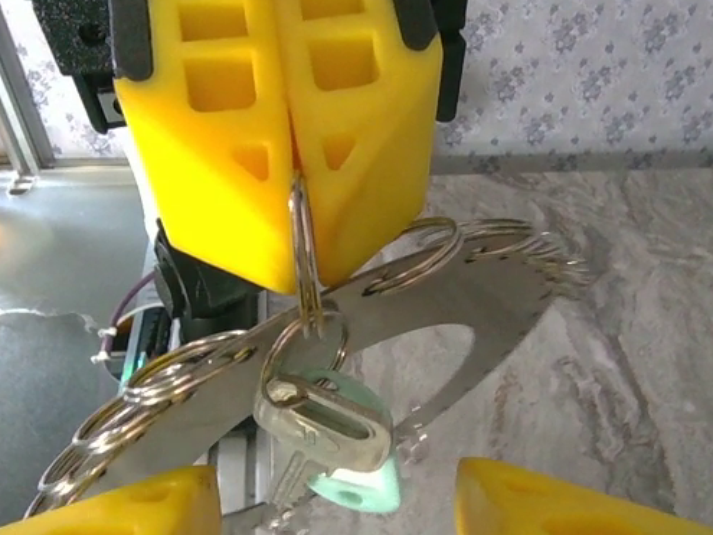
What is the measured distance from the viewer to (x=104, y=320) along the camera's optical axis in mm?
527

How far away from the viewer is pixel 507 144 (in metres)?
0.788

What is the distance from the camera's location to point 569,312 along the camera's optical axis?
1.877 ft

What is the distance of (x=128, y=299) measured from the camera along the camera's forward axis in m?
0.534

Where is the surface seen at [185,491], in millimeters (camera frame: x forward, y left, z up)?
(78, 24, -32)

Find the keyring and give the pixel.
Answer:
(306, 290)

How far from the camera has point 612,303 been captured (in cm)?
58.4

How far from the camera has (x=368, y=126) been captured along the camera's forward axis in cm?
8.2

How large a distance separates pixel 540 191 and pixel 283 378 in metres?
0.690

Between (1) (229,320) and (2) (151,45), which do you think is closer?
(2) (151,45)

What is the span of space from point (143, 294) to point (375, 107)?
20.48 inches

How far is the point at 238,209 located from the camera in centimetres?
8.0

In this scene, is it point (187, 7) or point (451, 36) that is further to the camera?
point (451, 36)

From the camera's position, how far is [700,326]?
0.568 m

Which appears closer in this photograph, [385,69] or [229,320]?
[385,69]

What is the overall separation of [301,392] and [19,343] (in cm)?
51.4

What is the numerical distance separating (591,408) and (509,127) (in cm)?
41.5

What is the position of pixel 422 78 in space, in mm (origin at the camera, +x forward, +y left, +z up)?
(86, -10, 29)
